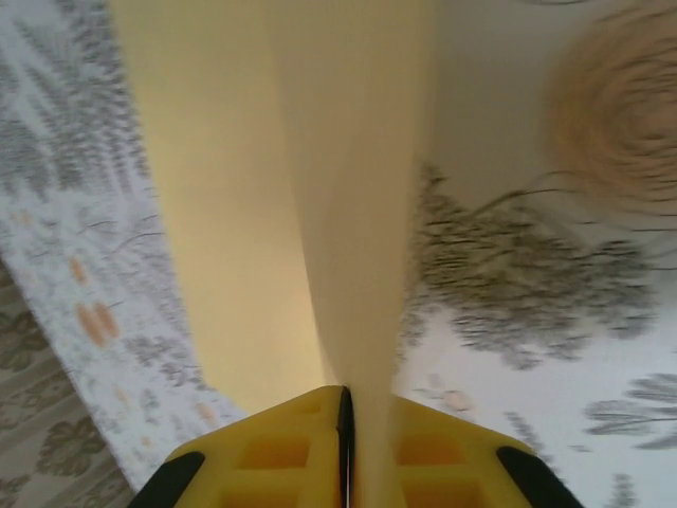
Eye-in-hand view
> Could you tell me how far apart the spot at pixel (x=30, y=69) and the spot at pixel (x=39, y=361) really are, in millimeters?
374 millimeters.
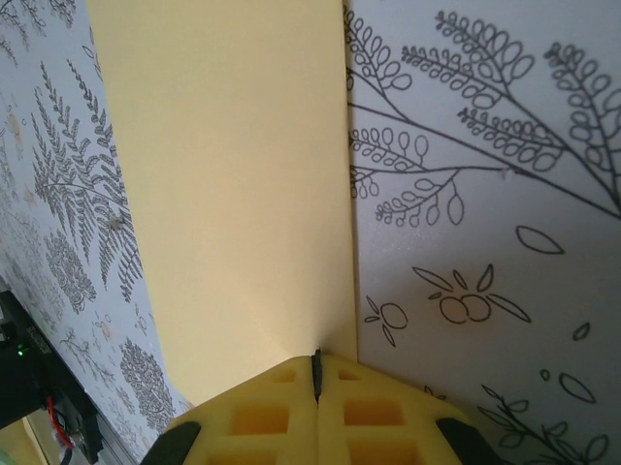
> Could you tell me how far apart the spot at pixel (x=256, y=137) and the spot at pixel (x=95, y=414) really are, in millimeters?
306 millimeters.
